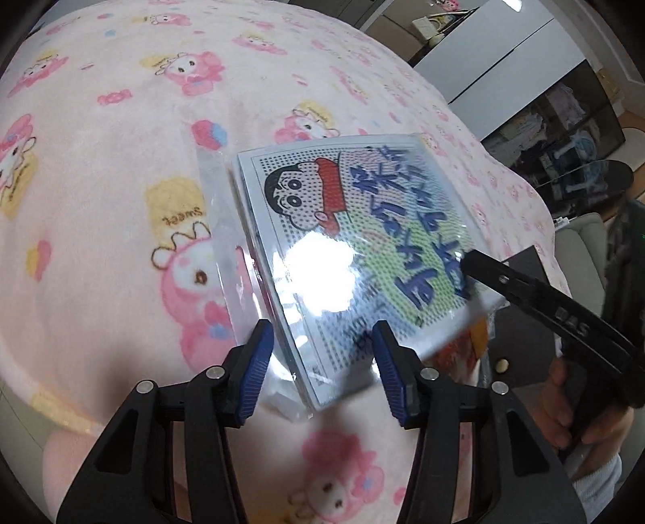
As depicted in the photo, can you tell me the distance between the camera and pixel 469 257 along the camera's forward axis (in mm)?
152

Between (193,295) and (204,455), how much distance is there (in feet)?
0.249

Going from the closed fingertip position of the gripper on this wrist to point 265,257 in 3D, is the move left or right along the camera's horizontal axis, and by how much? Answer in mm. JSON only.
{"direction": "left", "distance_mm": 29}

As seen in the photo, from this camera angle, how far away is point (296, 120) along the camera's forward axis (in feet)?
0.689

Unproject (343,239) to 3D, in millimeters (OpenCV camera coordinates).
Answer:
(13, -13, 142)

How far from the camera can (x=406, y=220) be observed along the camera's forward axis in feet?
0.524

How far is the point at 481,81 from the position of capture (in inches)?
45.09

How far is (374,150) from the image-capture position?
18.1 cm

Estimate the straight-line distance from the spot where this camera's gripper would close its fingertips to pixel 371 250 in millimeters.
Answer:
53

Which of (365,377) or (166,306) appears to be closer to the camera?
(166,306)

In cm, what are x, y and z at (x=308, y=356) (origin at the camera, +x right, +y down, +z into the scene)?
(-0.6, 4.5, 11.5)

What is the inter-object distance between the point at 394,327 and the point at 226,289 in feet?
0.296

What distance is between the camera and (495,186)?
0.752 m

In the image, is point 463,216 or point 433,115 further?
point 433,115

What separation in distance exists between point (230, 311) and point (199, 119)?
0.143m

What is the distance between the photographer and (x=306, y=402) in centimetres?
11.4

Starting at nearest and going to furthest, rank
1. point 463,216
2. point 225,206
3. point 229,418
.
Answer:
point 229,418
point 225,206
point 463,216

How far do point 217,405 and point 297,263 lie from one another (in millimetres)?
82

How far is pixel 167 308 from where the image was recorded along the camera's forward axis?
9.3 cm

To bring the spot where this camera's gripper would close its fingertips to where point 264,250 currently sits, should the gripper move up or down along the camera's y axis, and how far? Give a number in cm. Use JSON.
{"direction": "up", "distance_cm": 4.1}

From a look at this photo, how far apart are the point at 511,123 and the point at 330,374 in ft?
7.163

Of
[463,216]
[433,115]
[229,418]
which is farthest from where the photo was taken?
[433,115]

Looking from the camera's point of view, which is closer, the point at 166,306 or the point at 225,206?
the point at 166,306

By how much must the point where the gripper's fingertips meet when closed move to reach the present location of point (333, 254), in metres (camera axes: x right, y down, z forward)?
(0.007, -0.040, 0.006)

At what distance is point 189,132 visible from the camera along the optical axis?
0.136 metres

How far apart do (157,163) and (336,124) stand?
199 millimetres

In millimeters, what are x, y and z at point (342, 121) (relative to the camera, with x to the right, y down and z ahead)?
(26, -166, 258)
